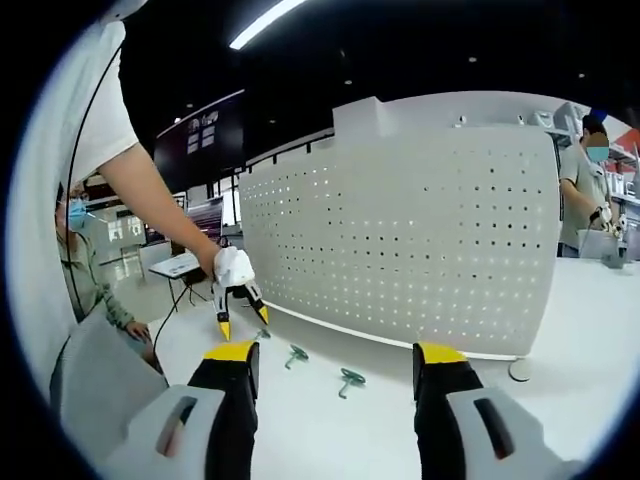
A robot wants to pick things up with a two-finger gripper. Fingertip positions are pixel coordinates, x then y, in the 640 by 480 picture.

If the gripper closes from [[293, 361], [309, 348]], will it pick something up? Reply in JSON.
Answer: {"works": true}

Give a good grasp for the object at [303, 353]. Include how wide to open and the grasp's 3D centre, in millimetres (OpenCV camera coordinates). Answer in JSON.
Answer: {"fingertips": [[290, 361], [308, 346]], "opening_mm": 54, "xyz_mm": [-62, 202, 357]}

